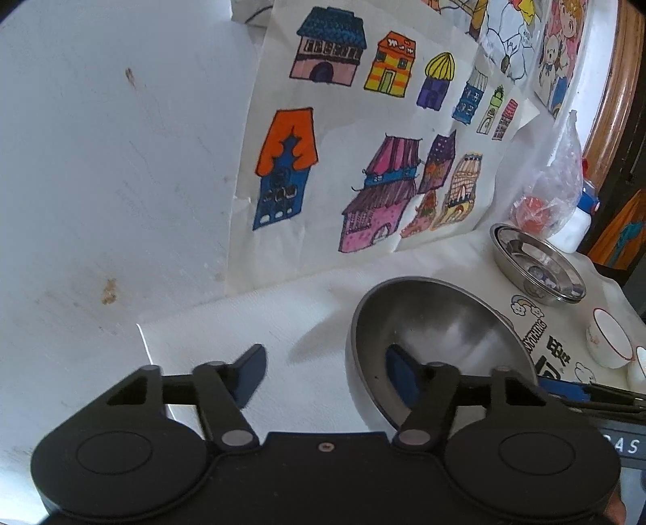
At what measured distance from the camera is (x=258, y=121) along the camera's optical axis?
0.142 metres

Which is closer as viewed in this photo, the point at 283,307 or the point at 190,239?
the point at 190,239

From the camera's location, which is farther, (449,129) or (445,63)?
(449,129)

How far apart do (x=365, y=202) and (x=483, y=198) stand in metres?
0.230

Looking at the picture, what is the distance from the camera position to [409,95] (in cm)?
18.5

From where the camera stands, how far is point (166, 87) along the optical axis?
0.102m

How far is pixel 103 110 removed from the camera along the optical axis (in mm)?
90

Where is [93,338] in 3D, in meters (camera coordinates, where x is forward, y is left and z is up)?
(0.154, 0.155, -0.040)

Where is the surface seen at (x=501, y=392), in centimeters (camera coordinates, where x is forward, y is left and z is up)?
(7.2, -5.1, -3.3)

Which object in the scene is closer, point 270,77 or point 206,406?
point 206,406

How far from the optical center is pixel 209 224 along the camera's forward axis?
166 mm

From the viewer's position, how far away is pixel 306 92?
14.5 cm

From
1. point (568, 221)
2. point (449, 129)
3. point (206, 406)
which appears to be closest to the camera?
point (206, 406)

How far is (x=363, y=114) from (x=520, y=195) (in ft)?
1.440

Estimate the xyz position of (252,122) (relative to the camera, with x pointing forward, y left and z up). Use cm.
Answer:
(14.0, 3.8, 8.2)

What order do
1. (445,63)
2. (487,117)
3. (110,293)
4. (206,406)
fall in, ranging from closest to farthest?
(206,406), (110,293), (445,63), (487,117)

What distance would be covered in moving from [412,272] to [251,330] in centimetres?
16.8

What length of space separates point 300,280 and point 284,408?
0.109 meters

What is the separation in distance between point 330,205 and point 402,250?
0.415 ft

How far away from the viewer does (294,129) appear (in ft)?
0.519

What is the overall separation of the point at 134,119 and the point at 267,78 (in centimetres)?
6.8

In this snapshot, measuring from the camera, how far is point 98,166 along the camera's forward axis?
105mm

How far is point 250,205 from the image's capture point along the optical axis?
0.175m
